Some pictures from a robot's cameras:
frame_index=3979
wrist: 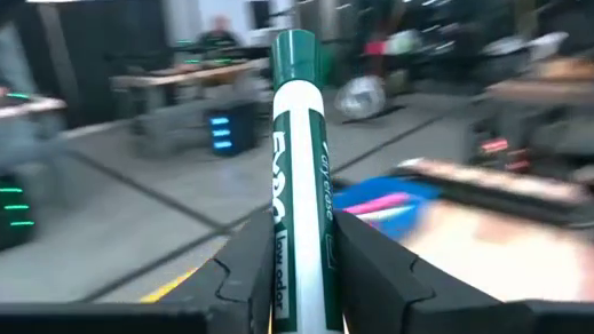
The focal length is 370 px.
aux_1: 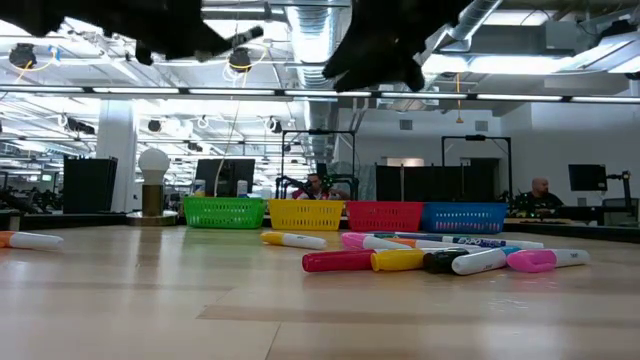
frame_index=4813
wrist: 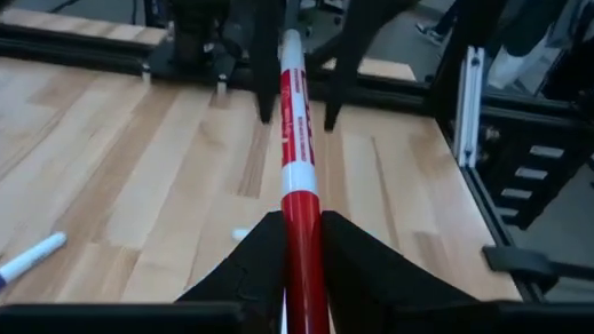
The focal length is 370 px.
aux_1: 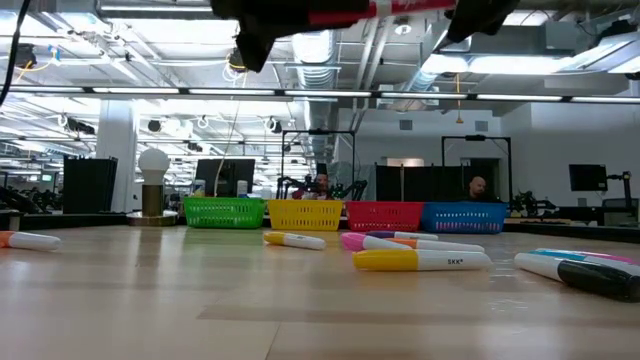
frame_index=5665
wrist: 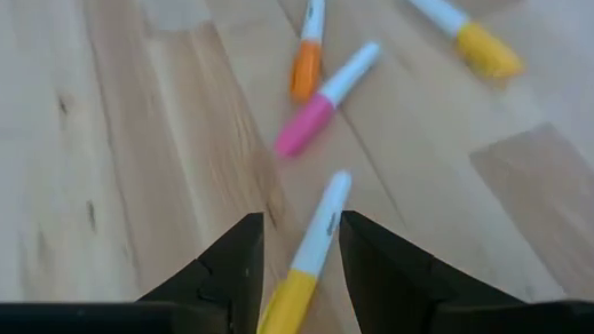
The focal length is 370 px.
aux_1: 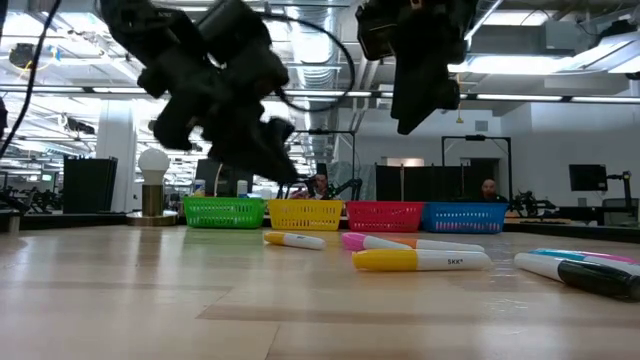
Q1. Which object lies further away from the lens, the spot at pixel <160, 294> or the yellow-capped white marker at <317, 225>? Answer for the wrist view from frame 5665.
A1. the yellow-capped white marker at <317, 225>

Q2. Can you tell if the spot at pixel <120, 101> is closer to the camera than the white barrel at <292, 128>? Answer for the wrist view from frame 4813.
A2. no

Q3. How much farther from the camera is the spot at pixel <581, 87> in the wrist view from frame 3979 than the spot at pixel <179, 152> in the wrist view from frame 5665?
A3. 4.6ft

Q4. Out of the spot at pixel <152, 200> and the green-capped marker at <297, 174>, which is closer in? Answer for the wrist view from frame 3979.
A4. the green-capped marker at <297, 174>

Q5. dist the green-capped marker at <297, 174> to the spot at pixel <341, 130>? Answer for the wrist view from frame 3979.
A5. ~13.8ft

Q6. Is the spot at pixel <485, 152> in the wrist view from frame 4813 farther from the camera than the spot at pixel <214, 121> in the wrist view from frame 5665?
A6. yes

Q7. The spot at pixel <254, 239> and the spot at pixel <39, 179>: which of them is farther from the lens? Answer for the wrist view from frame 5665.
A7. the spot at pixel <39, 179>

